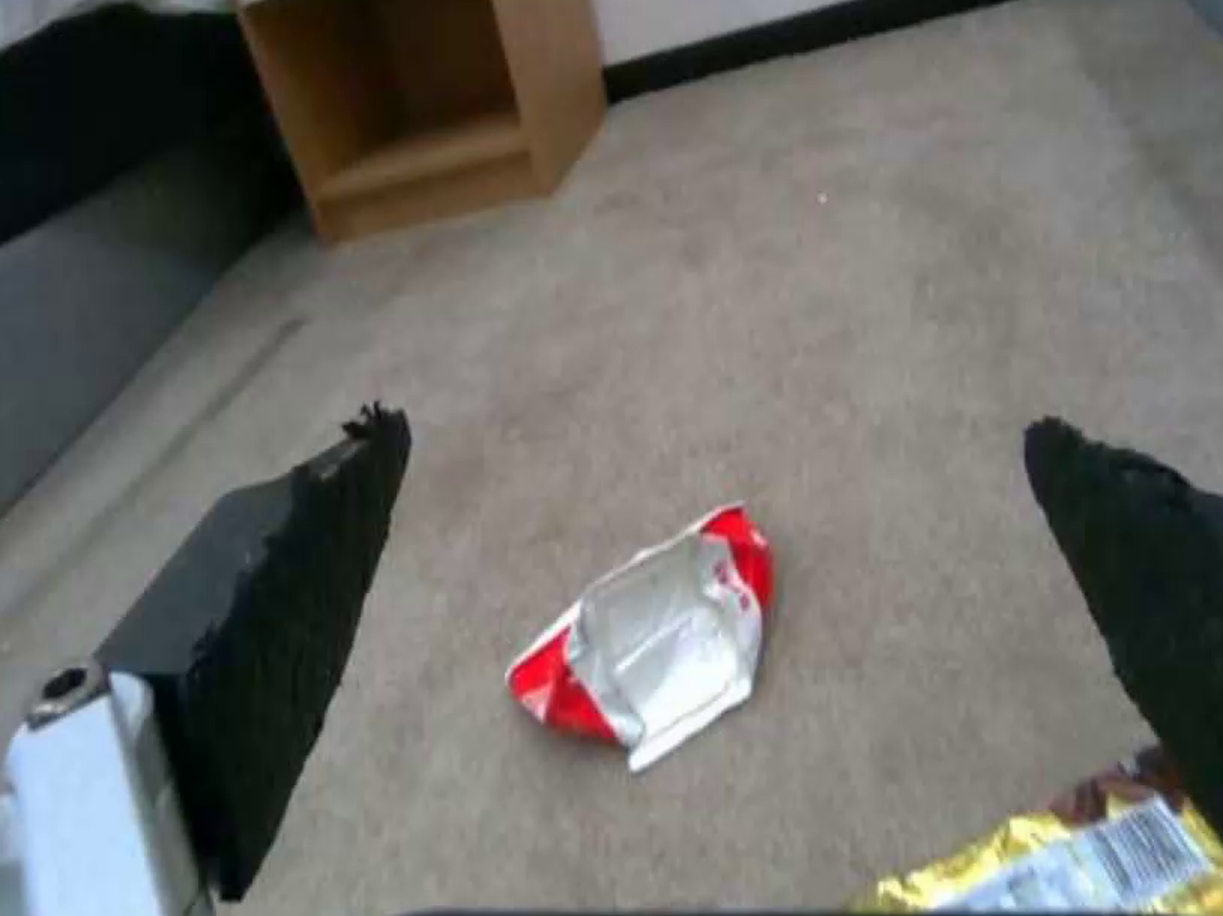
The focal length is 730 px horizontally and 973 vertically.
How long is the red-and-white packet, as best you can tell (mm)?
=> 137 mm
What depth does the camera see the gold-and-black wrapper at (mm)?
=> 284 mm
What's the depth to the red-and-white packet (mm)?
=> 384 mm
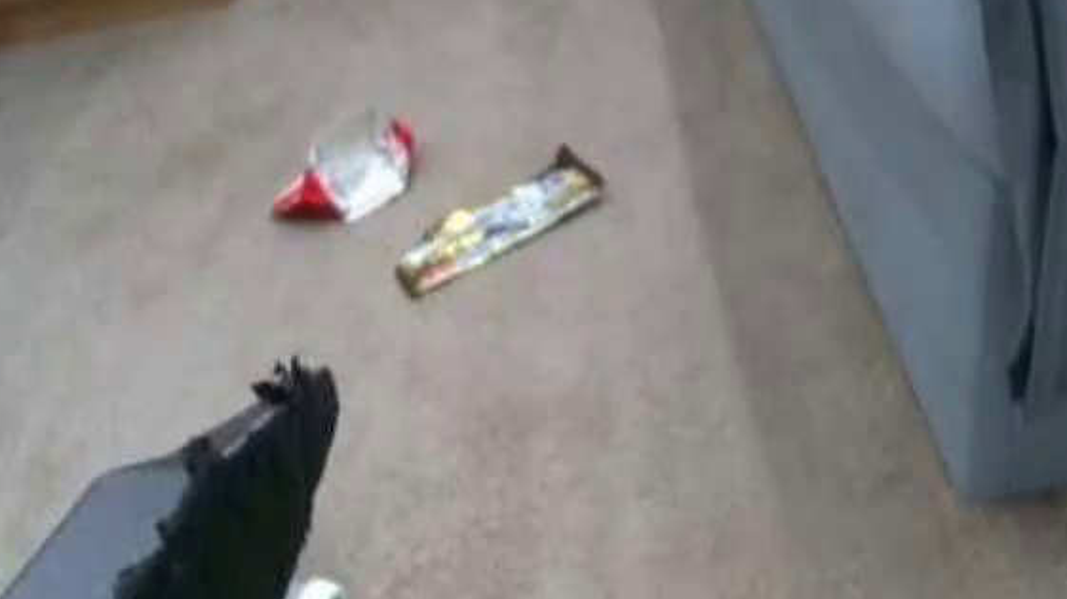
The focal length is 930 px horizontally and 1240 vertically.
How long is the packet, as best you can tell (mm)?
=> 159 mm
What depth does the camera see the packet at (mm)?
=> 966 mm
